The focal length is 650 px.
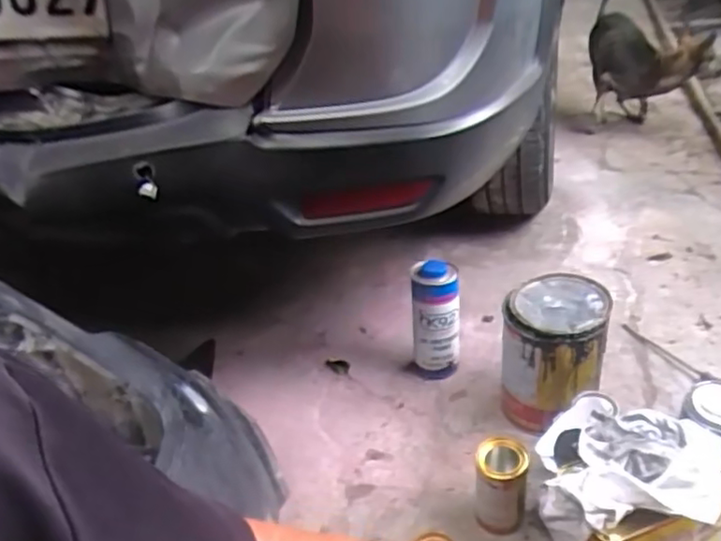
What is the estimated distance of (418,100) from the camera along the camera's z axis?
0.840 metres

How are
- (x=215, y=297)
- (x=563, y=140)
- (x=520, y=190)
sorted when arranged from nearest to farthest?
1. (x=215, y=297)
2. (x=520, y=190)
3. (x=563, y=140)

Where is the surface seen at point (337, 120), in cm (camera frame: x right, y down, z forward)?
(-2.6, -19.1, 85.3)

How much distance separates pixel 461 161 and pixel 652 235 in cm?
77.6

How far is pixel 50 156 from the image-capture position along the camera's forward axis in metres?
0.956

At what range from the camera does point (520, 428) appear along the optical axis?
1.008 m

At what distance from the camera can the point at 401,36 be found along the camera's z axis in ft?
3.312

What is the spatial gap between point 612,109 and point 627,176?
1.412 ft

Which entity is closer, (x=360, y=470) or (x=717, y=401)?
(x=717, y=401)

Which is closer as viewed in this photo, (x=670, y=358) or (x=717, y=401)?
(x=717, y=401)

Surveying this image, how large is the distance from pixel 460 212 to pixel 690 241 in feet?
1.747

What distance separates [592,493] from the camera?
60.1 cm

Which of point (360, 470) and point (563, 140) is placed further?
point (563, 140)

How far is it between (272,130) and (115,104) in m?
0.366

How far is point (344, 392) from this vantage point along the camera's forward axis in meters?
1.176

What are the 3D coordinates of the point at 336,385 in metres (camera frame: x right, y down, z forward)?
(-0.042, 0.212, 1.189)

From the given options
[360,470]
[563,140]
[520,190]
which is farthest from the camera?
[563,140]

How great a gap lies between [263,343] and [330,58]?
21.08 inches

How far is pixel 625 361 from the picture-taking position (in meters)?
1.119

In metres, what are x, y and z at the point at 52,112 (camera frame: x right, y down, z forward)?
(-0.473, -0.242, 1.093)

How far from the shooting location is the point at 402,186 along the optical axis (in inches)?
35.54

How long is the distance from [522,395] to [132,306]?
70.3 cm

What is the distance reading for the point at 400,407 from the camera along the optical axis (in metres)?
1.112
